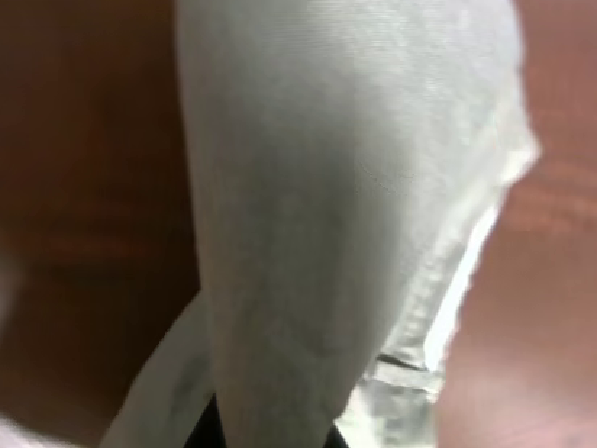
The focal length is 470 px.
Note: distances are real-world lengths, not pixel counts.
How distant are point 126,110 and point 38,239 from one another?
0.064 metres

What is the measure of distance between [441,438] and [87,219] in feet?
0.887

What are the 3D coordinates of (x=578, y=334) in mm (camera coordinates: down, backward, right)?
(92, -406, 232)

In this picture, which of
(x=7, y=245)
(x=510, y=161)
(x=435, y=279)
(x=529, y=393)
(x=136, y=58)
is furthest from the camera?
(x=529, y=393)

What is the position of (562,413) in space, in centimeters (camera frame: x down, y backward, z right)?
(15.7, -40.3, 21.8)

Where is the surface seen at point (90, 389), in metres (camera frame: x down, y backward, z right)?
(0.071, -0.195, -0.090)

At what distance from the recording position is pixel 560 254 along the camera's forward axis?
379mm

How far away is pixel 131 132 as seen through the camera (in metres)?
0.195

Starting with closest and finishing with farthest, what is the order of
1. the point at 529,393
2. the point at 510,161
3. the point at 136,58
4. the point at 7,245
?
the point at 7,245, the point at 136,58, the point at 510,161, the point at 529,393

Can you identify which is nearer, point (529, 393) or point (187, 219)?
point (187, 219)

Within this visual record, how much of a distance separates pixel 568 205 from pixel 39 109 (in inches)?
14.58

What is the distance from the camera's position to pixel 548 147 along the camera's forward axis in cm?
35.6

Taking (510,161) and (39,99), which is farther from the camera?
(510,161)

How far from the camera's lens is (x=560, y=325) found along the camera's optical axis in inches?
15.29

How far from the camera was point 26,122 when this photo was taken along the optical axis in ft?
0.567

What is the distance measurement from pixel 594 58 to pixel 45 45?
38.8 centimetres

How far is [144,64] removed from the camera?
19.5 centimetres

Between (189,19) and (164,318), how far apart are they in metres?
0.135

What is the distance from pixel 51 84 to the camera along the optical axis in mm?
176

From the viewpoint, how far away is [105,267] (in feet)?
0.637

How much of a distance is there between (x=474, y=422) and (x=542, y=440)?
0.303 ft

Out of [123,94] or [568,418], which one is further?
[568,418]

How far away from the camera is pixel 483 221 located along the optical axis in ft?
1.066
